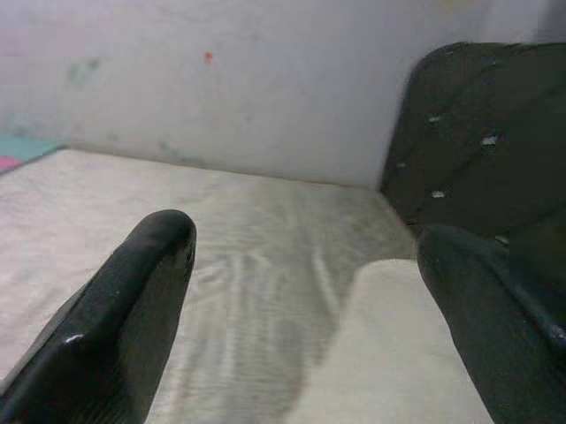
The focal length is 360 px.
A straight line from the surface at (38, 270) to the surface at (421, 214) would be 91.3 centimeters long.
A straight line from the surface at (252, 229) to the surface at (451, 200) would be 50.2 centimeters long.
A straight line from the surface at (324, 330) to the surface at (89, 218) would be 61.7 centimeters long.
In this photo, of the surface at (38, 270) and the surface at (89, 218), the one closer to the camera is the surface at (38, 270).
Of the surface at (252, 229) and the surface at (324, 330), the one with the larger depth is the surface at (252, 229).
